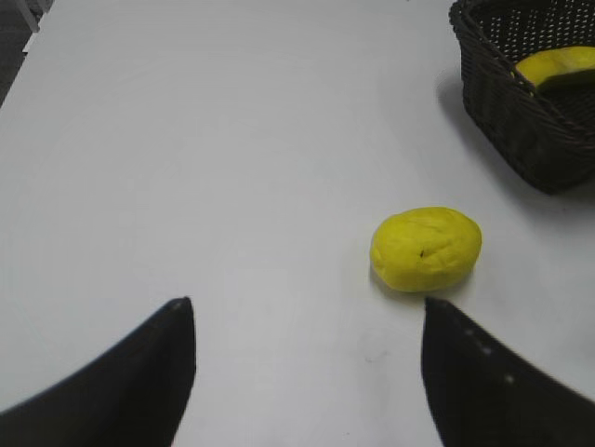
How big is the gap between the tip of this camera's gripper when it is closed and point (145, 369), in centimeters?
4.5

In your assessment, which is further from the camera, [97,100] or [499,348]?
[97,100]

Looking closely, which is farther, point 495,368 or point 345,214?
point 345,214

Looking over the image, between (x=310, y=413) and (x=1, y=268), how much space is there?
0.28 meters

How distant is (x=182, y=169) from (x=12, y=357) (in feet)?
0.67

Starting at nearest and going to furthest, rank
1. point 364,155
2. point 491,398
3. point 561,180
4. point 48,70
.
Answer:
point 491,398
point 561,180
point 364,155
point 48,70

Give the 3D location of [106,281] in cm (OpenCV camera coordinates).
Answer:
(-16.0, 5.9, 37.8)

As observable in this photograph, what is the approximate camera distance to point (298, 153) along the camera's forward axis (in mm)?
447

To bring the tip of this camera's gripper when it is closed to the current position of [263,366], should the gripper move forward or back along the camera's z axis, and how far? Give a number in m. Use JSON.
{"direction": "forward", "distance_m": 0.218}

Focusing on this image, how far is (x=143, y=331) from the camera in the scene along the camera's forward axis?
98 millimetres

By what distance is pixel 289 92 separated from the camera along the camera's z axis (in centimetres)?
49.2

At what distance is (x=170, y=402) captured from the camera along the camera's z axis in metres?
0.10

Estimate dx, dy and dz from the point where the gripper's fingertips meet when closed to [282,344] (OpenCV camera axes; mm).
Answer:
(-16, 69, 226)

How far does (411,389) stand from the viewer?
1.073 feet

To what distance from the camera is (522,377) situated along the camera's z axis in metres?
0.08

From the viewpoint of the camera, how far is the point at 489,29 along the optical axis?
1.396 feet

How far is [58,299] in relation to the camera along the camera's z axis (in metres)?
0.37

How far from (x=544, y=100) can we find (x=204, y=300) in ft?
0.99

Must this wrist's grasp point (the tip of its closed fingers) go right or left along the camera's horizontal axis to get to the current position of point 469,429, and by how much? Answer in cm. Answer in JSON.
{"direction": "right", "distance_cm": 3.1}

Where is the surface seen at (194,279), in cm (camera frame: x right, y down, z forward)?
(-8.7, 5.7, 37.7)

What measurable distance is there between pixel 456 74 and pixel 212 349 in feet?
1.25

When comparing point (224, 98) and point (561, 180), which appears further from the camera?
point (224, 98)

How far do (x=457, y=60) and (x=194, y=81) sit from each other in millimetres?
293

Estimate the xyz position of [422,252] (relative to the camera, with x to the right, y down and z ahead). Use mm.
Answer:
(86, 30, 322)

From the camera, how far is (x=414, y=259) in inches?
12.74

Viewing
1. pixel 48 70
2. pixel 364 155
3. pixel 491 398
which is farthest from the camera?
pixel 48 70

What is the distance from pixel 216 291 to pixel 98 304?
0.09 m
